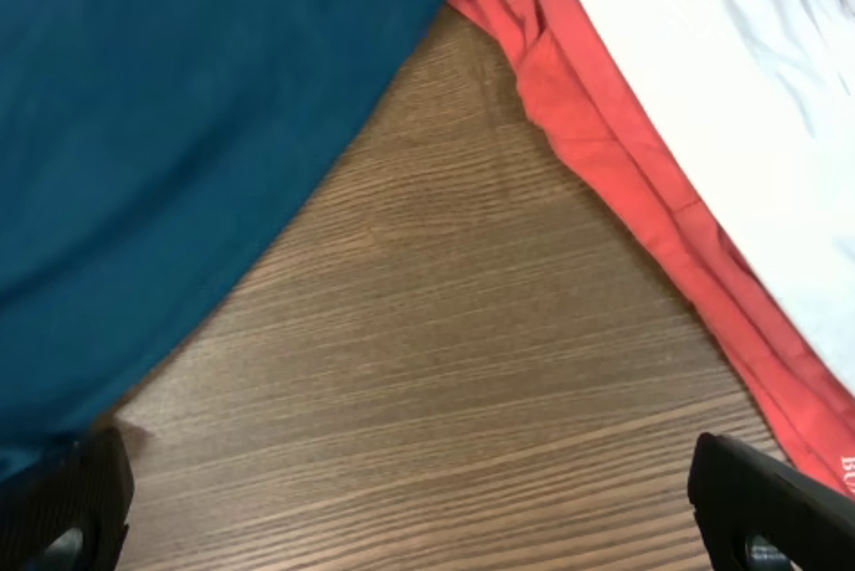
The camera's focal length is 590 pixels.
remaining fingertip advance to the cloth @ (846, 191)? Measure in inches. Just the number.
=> 7.2
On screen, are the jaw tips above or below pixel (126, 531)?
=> above
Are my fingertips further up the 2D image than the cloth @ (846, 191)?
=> no
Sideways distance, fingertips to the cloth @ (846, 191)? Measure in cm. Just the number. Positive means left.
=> -19.4
